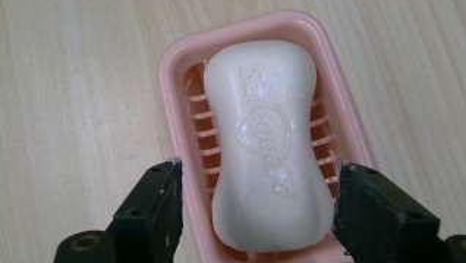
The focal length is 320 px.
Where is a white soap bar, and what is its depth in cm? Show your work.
Pixel: (265, 149)
Edges: (261, 42), (274, 251)
Apparent span = √((274 − 261)² + (251 − 42)²) = 209 px
Physical span ≈ 8.9 cm
Depth = focal length × physical span ÷ apparent span = 320 × 8.9 ÷ 209 = 13.6 cm
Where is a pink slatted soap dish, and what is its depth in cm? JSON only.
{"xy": [175, 75], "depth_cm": 15.3}
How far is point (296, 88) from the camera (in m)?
0.13
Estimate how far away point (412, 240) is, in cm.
6.8
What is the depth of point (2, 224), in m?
0.18
